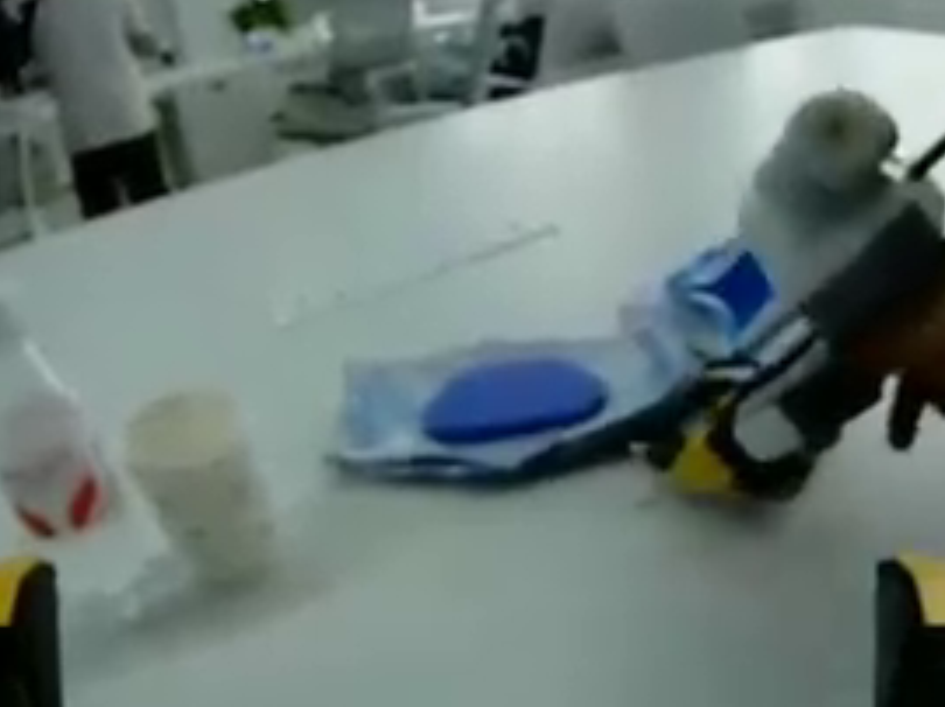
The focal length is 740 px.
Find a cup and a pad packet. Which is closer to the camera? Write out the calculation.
Cup: at (204, 481), depth ≈ 30.9 cm
Pad packet: at (502, 411), depth ≈ 42.7 cm
Comparison: 30.9 < 42.7
Closer to the camera: cup
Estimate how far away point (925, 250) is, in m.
0.225
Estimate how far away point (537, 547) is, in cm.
33.9
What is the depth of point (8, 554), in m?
0.361
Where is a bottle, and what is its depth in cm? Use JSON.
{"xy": [36, 425], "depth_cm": 27.6}
